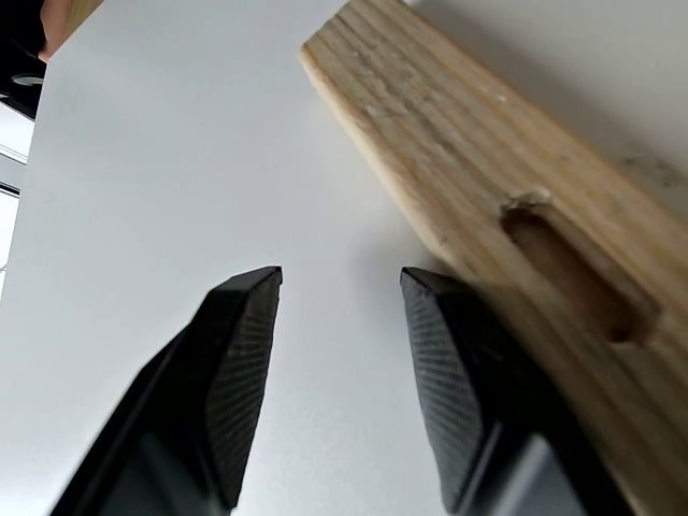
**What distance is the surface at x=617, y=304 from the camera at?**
Approx. 2.5 inches.

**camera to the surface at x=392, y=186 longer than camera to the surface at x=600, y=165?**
Yes.

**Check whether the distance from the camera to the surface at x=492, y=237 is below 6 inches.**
Yes.

